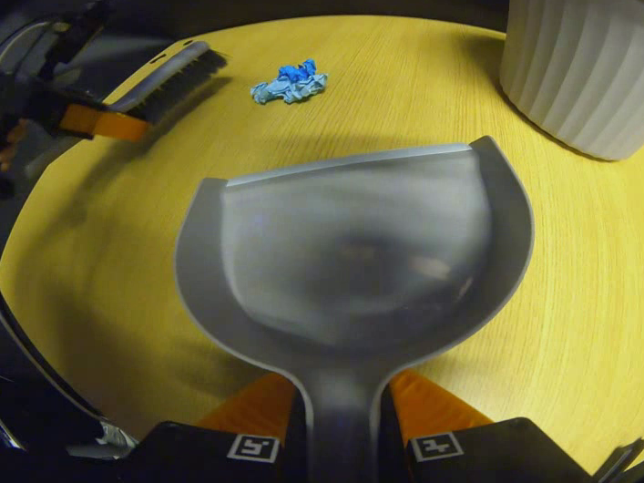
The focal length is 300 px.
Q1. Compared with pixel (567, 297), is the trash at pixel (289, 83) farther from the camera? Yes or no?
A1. yes

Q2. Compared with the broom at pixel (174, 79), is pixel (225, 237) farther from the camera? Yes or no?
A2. no

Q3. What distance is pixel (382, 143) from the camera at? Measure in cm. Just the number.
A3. 21.0

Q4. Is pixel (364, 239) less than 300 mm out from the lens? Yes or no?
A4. yes

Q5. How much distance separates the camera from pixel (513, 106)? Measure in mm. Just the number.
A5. 204

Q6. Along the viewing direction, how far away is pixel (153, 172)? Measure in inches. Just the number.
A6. 10.0

